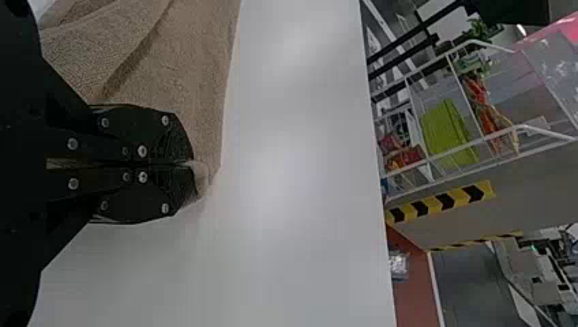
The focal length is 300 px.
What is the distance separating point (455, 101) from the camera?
211.9 cm

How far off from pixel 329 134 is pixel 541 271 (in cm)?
722.9

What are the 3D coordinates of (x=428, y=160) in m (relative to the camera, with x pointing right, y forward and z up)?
(0.724, 1.580, 0.012)

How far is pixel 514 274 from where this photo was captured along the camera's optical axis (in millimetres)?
5749

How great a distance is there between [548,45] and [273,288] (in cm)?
221.8

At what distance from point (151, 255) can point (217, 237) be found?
0.058m

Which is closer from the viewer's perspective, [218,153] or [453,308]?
[218,153]

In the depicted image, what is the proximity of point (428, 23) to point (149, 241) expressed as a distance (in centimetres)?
245.5

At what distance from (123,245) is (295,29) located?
18.65 inches

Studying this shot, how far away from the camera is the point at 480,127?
148.7 cm

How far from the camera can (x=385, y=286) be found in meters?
0.433

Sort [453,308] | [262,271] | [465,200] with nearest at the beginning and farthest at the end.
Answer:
[262,271] → [465,200] → [453,308]

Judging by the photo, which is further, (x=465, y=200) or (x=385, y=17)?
(x=385, y=17)

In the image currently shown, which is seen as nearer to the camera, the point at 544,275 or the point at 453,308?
the point at 453,308

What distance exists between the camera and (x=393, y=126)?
256.7cm

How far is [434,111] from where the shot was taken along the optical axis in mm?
1721

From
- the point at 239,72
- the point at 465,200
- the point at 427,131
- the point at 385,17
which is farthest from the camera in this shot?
the point at 385,17

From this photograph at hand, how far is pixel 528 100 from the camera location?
2090 mm

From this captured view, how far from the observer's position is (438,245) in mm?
2688

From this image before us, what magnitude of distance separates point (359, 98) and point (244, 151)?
41.2 centimetres

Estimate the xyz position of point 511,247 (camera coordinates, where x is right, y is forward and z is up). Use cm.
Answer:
(456.3, 612.6, -177.8)

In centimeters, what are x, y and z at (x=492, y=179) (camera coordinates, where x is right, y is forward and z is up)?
(132.3, 195.0, -11.2)

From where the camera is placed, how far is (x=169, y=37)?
11.06 inches
